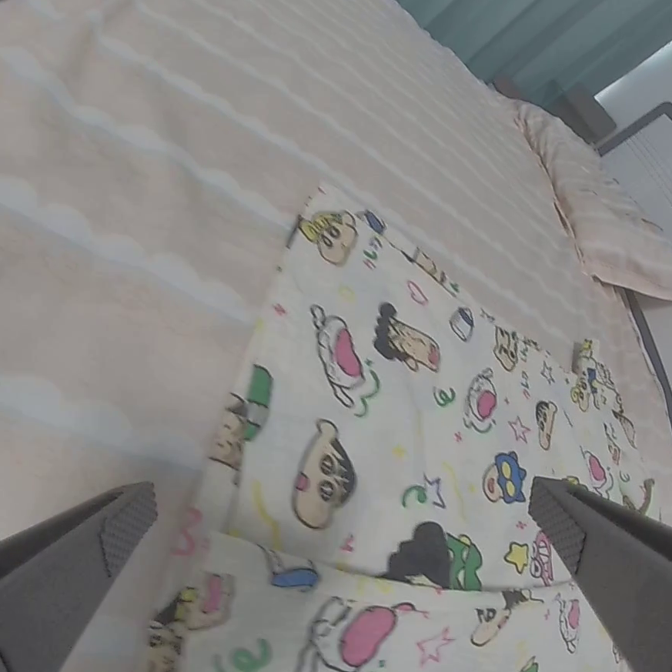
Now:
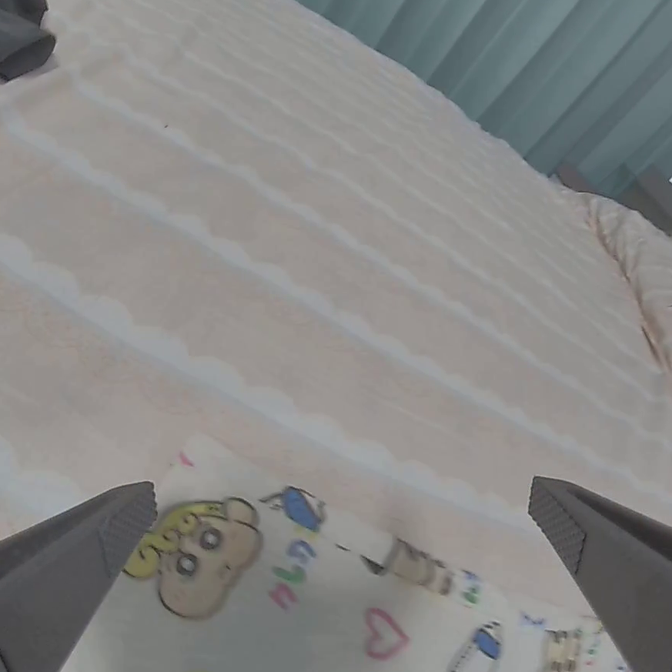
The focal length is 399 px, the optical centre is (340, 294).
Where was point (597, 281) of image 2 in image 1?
[521, 166]
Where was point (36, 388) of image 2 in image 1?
[235, 154]
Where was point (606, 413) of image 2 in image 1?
[523, 242]
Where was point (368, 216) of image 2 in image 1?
[366, 93]
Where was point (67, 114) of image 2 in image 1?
[172, 3]
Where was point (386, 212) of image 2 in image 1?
[376, 92]
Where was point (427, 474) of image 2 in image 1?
[423, 232]
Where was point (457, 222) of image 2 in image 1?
[420, 106]
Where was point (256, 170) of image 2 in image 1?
[297, 55]
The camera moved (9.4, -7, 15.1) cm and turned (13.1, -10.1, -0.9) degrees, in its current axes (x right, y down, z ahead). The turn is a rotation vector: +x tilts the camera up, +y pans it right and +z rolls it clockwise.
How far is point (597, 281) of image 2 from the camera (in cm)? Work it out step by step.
In image 1: (521, 166)
Lens distortion: too large to triangulate
Depth by eye ≈ 61.5 cm
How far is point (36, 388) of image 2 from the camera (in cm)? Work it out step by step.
In image 1: (235, 154)
Lens distortion: too large to triangulate
Depth by eye ≈ 12.8 cm
